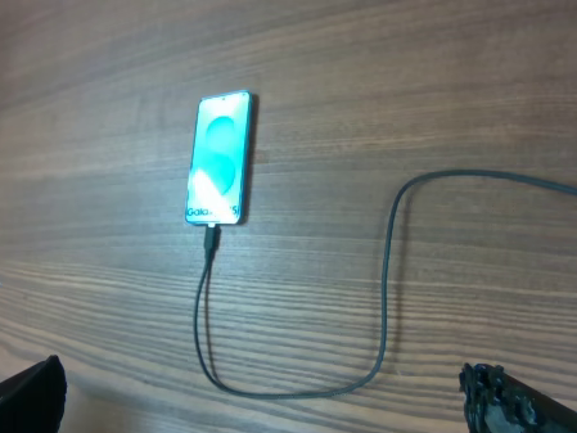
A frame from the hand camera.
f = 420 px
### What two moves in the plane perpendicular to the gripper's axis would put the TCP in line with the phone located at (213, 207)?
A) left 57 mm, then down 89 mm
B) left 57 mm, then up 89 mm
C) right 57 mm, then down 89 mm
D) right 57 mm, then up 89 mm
A

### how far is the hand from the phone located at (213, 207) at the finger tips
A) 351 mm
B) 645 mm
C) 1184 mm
A

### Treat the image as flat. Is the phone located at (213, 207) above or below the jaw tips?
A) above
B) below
A

